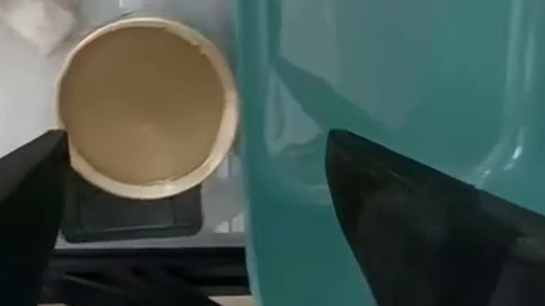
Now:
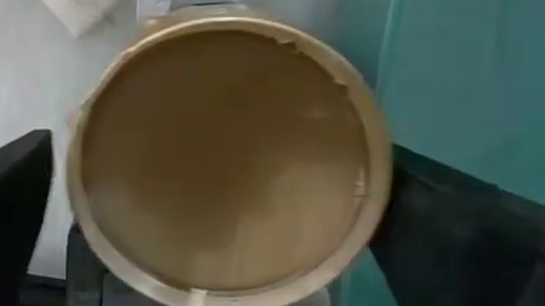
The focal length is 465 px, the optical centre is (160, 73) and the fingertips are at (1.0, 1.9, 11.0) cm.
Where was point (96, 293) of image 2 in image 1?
[76, 208]
